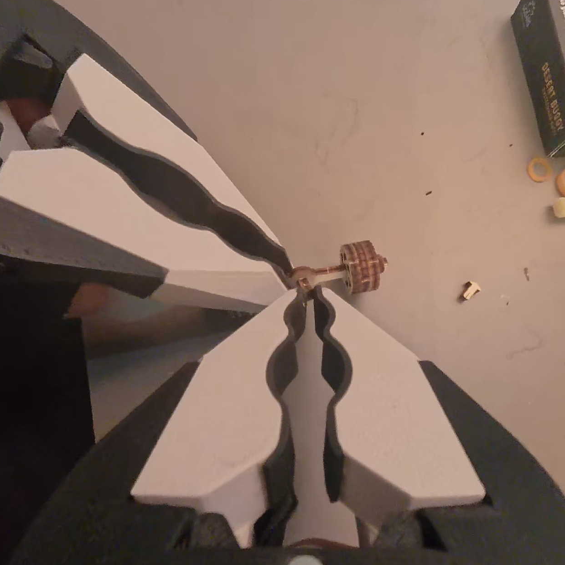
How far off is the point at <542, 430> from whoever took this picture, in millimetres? 152
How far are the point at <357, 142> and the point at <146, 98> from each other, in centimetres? 10.3
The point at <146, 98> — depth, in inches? 5.3
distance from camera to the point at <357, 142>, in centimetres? 19.5
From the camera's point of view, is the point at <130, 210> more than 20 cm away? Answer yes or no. no
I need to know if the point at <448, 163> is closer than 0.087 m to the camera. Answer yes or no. no
